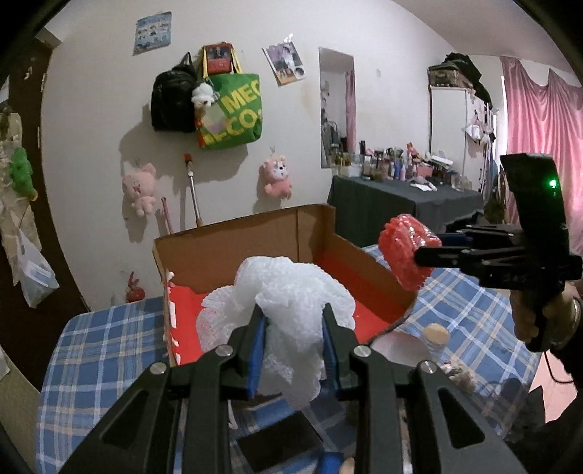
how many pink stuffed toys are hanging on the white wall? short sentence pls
There are two pink stuffed toys on the wall.
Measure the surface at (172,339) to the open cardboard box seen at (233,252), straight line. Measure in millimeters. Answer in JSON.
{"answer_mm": 204}
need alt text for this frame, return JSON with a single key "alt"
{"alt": "Dark gripper fingers at a crumpled white bundle in front of an open brown box, with a black robot arm and a red ball-like object at right"}
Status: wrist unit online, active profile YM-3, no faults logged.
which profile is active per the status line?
YM-3
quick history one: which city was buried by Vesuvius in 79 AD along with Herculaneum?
Pompeii
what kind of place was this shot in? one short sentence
It looks like a lived-in room in a home.
